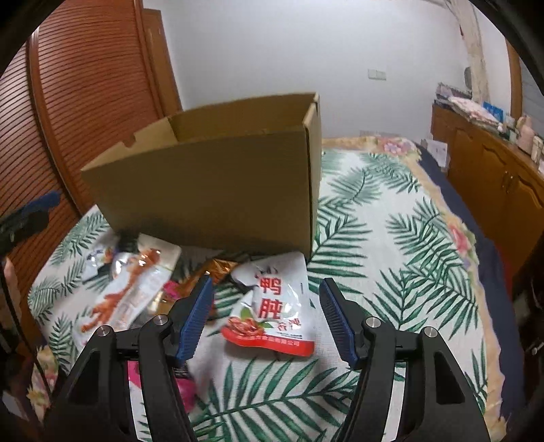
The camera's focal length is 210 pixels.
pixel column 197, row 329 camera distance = 84mm.
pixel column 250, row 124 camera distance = 341mm.
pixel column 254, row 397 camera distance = 108mm.
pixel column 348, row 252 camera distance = 193mm.
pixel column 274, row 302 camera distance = 154mm.
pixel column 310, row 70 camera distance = 1454mm.
